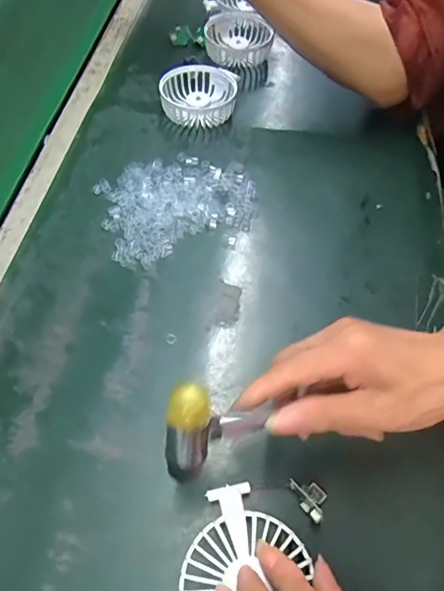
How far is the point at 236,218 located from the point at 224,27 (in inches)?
12.87

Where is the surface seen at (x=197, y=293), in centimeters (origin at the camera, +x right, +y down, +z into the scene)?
(-2.3, -0.2, 42.4)

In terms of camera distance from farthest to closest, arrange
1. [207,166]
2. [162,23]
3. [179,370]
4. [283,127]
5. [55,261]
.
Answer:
[162,23] > [283,127] > [207,166] > [55,261] > [179,370]

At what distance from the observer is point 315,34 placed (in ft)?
1.53

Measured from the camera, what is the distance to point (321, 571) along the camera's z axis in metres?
0.28

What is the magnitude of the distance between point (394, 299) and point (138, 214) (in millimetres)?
259

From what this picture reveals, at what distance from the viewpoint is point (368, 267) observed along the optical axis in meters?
0.43

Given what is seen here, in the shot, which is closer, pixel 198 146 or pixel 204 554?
pixel 204 554

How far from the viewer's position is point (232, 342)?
1.298 ft

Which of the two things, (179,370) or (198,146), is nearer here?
(179,370)

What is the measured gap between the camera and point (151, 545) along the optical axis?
1.036 ft

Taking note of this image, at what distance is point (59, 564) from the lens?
1.014 ft

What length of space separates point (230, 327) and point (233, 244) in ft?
0.30

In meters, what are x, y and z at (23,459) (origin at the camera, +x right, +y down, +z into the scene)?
(-0.148, 0.123, 0.342)

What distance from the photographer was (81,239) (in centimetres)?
45.0

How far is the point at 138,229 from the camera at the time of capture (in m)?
0.45

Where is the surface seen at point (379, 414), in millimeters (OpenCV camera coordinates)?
(89, 68, 259)

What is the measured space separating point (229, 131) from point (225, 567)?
0.44m

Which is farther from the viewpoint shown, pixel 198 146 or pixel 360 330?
pixel 198 146

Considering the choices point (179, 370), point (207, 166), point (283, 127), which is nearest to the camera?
point (179, 370)

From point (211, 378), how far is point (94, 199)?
0.23 metres

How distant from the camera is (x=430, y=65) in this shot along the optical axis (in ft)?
1.54

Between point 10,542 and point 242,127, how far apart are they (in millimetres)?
470
